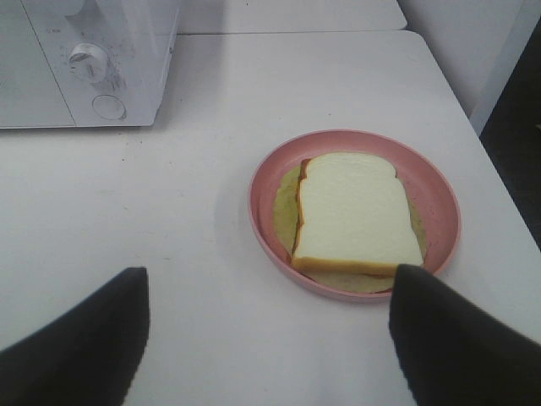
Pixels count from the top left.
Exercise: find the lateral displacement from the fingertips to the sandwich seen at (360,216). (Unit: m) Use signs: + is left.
-0.087
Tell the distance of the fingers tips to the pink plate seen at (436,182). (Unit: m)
0.371
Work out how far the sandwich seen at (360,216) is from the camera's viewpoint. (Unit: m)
0.382
